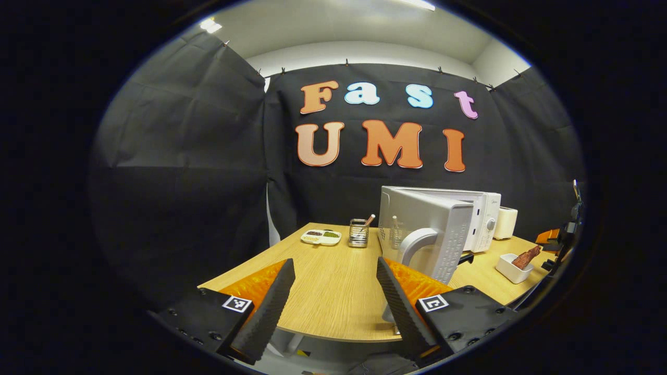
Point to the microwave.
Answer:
[466, 217]

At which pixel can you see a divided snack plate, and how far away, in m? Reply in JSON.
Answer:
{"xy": [321, 237], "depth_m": 0.680}

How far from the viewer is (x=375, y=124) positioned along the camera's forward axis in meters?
0.926

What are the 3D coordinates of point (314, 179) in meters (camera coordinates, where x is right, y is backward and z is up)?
(-0.119, -1.044, 0.078)

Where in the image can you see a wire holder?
[358, 233]

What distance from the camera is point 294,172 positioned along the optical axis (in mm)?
1077

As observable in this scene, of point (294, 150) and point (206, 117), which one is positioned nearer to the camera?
point (206, 117)

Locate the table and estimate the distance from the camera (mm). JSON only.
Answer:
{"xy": [333, 281], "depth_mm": 363}

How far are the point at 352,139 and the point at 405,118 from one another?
0.374 meters

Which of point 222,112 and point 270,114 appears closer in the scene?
point 222,112

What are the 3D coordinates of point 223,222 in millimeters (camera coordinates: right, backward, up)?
(-548, -687, -180)

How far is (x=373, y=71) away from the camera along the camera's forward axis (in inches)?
36.90

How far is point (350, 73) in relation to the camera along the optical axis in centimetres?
97.9

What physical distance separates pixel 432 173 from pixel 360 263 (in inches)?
29.07

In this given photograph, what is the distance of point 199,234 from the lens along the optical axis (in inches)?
21.43

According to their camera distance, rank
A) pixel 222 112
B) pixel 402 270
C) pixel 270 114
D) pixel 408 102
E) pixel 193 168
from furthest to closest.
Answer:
pixel 270 114
pixel 408 102
pixel 222 112
pixel 193 168
pixel 402 270

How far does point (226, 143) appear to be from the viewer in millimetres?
717

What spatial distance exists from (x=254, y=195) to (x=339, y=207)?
530 millimetres

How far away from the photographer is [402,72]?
2.852 ft

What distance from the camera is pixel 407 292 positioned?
80 millimetres

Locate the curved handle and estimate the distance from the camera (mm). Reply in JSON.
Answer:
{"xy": [414, 245], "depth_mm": 137}

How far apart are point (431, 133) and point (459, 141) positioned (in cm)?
21.1
